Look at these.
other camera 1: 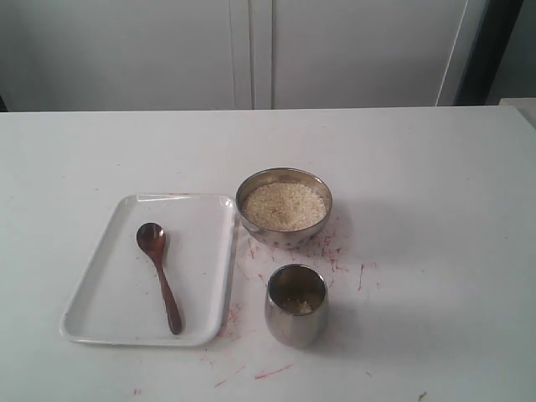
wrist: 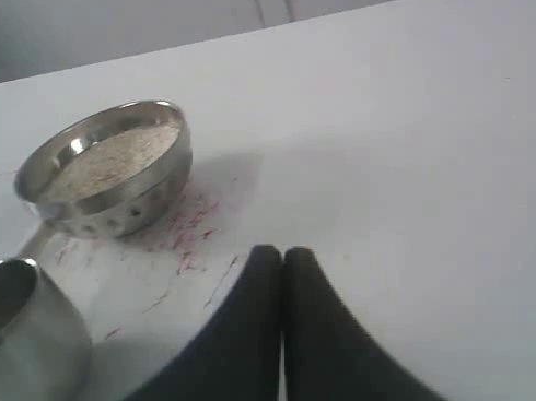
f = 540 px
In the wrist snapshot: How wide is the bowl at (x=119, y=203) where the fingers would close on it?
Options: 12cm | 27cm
12cm

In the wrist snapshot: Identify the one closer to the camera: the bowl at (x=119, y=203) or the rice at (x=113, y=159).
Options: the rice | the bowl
the bowl

